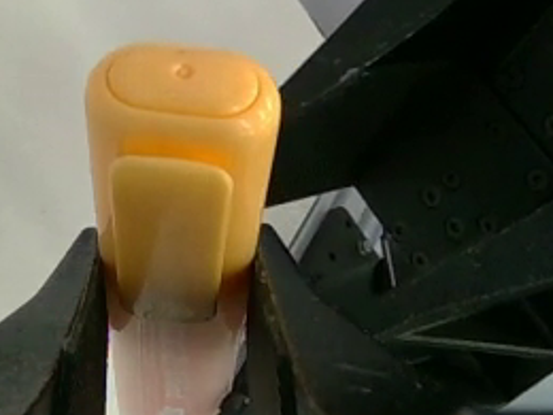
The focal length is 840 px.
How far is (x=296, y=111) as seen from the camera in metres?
0.185

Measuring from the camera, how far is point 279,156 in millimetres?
196

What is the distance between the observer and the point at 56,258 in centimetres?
42.2

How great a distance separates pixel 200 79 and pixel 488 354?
128 millimetres

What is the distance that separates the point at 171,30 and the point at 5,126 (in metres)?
0.169

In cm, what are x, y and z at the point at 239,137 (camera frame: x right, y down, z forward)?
(-0.5, -0.8, 9.9)

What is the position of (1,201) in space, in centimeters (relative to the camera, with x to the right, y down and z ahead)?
(-13.7, -0.3, 40.4)

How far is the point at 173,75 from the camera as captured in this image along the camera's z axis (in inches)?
3.88

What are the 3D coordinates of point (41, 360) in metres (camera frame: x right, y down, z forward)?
(-0.025, 0.016, 0.088)

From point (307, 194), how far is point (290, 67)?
17.72 inches

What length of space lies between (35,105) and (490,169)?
299mm

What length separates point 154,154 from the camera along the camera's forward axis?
0.100 metres

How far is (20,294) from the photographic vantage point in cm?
39.8

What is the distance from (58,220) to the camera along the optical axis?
42.9 centimetres

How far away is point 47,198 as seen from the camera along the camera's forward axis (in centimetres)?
42.8

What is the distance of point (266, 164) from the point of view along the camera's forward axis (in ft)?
0.354
